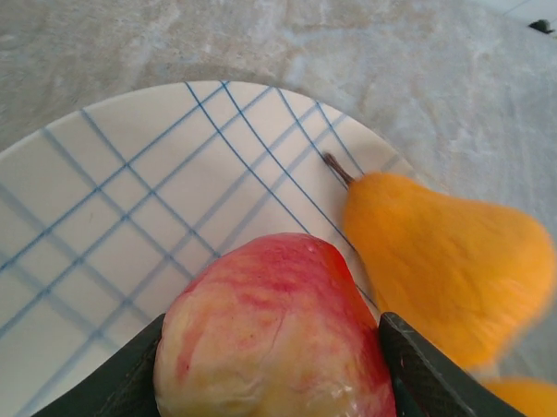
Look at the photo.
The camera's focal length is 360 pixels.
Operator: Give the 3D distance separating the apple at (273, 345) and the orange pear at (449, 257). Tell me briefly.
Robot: I get 3.3 inches.
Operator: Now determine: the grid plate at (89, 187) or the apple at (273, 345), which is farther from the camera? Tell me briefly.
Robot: Farther: the grid plate
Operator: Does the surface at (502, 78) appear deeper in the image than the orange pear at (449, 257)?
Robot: yes
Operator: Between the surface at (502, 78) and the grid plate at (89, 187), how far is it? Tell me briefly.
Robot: They're about 12.5 inches apart.
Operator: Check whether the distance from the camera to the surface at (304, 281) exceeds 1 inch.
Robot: yes
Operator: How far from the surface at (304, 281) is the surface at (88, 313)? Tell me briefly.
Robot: Just about 2.9 inches.
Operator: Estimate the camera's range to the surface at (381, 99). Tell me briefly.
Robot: Depth: 8.2 inches.
